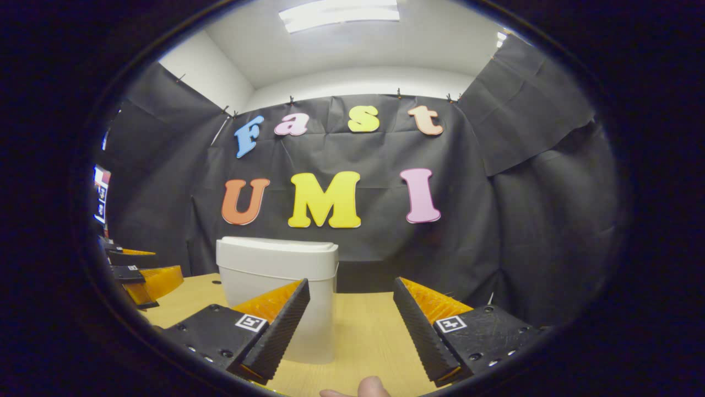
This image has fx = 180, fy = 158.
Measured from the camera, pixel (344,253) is 65.4 centimeters away.
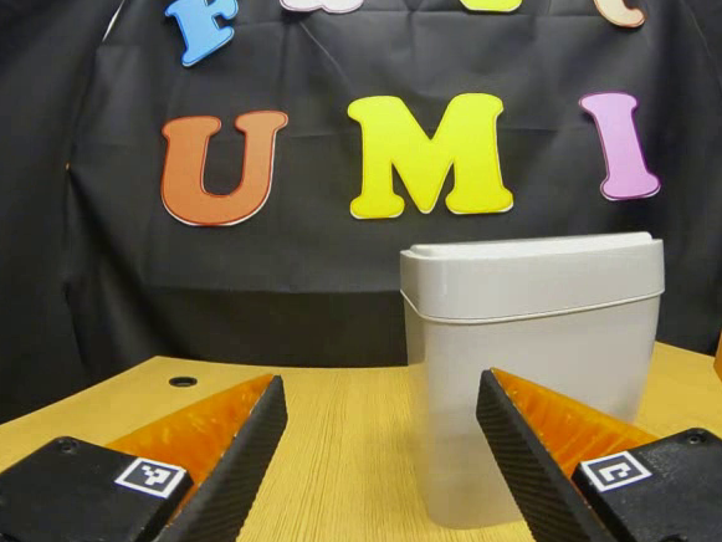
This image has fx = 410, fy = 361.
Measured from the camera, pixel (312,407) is 58.0 centimeters away.
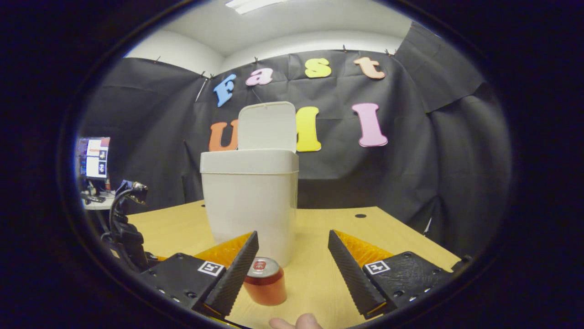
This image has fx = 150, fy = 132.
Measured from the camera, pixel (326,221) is 56.6 centimeters away.
